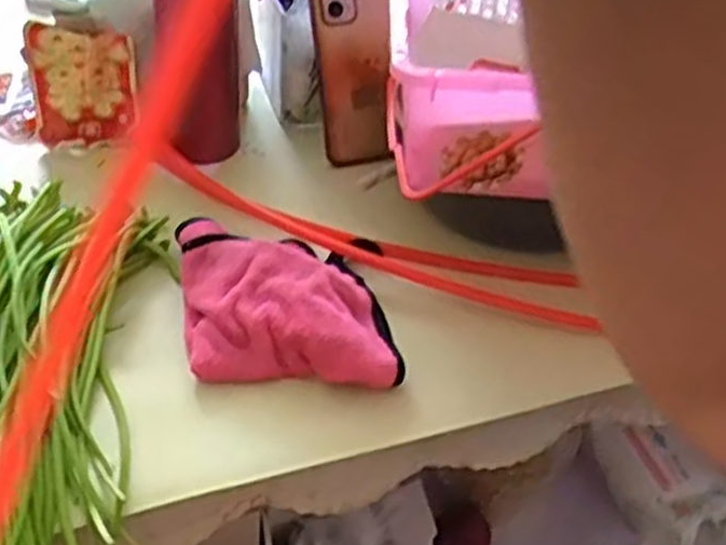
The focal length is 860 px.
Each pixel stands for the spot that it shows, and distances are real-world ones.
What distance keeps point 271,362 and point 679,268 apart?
11.89 inches

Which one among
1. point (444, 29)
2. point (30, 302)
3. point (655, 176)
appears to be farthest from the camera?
point (444, 29)

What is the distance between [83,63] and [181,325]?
0.903ft

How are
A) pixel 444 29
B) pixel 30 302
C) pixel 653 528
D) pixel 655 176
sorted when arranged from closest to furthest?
pixel 655 176 → pixel 30 302 → pixel 444 29 → pixel 653 528

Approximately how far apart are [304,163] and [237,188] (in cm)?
6.3

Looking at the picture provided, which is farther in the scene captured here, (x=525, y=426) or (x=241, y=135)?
(x=241, y=135)

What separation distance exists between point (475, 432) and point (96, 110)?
0.416 meters

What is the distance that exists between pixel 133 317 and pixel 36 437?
0.120 meters

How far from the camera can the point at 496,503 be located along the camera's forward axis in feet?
2.822

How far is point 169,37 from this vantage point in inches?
26.61

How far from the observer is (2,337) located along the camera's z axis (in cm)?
51.8

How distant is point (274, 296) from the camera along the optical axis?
0.564m

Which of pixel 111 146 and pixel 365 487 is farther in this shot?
pixel 111 146

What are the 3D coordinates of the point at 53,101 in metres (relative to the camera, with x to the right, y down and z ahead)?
(-0.262, -0.144, 0.717)

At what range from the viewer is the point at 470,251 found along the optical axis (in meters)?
0.685

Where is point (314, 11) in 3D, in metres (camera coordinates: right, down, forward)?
(-0.040, -0.215, 0.706)

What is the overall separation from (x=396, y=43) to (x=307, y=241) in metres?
0.170

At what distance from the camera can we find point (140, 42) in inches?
27.79

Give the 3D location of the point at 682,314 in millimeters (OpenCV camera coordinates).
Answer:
(119, 16, 326)

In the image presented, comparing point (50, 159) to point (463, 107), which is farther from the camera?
point (50, 159)

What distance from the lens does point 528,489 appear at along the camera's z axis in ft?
2.801

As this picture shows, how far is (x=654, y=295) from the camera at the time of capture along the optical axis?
1.060 ft

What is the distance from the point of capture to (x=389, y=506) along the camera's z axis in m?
0.726
